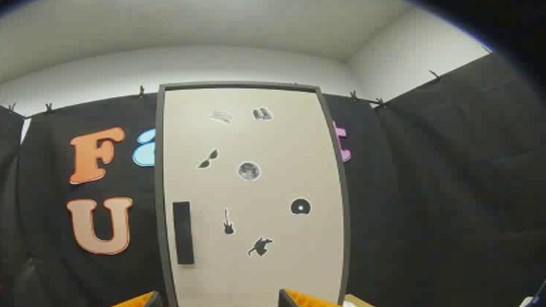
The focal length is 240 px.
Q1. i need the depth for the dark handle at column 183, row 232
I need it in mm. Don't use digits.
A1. Four hundred ten millimetres.

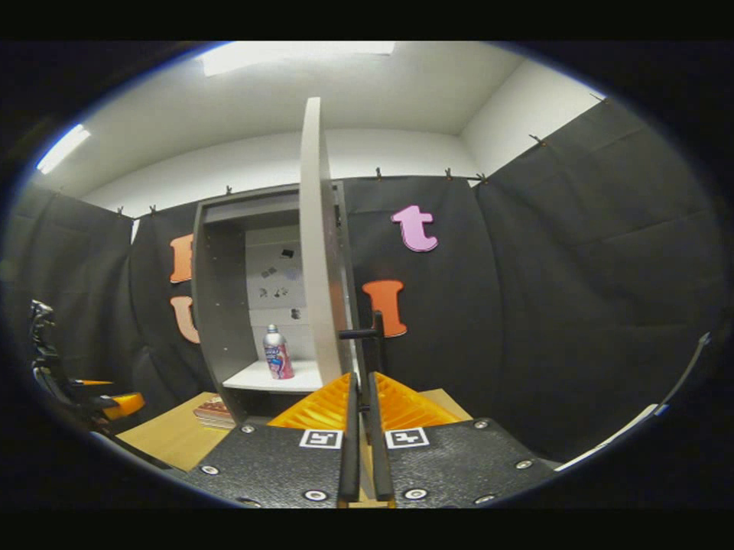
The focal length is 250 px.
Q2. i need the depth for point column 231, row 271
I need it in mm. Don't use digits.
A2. Seven hundred eighty-four millimetres.

